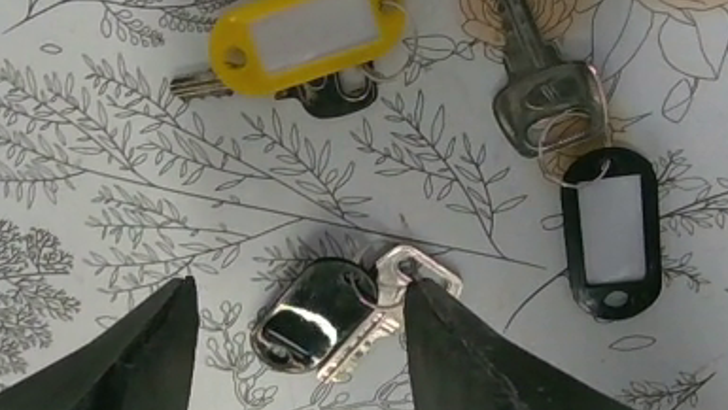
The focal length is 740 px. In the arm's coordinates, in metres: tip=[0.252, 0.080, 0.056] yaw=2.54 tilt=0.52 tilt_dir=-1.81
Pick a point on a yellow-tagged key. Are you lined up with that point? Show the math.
Yellow-tagged key: pixel (339, 21)
Spot straight below the gripper: (342, 199)
Offset right in the picture ≈ -0.001 m
Offset up in the picture ≈ 0.047 m
Picture right, in the arm's axes = (cos(yaw), sin(yaw)) = (cos(2.54), sin(2.54)) = (-0.824, 0.566)
Picture up, in the arm's axes = (-sin(yaw), cos(yaw)) = (-0.566, -0.824)
Move = offset right × picture right + offset up × picture up = -0.001 × (-0.824, 0.566) + 0.047 × (-0.566, -0.824) = (-0.026, -0.039) m
Target = tip + move = (0.252, 0.080) + (-0.026, -0.039) = (0.226, 0.041) m
Length of the move = √((-0.026)² + (-0.039)²) = 0.047 m
Lined up (within 0.02 m)? 0.047 ≥ 0.02, so no
